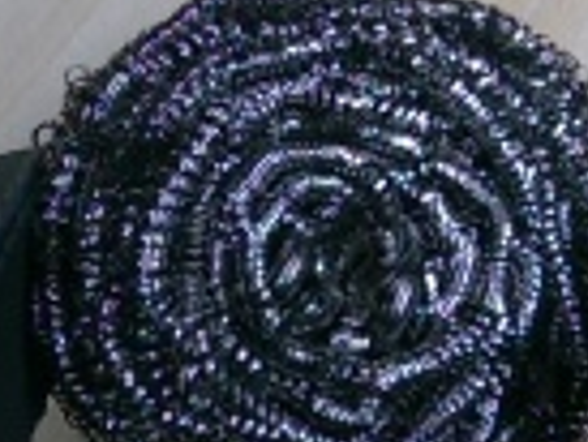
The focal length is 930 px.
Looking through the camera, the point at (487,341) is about 8.6 centimeters away.
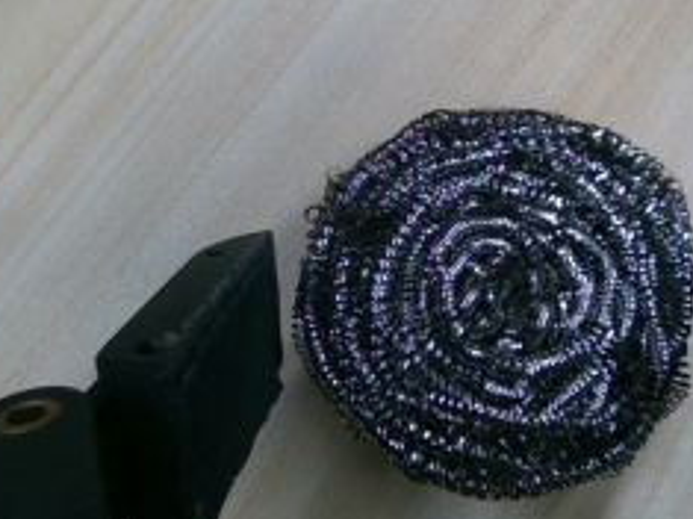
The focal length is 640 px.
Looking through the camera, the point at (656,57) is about 12.7 centimeters away.
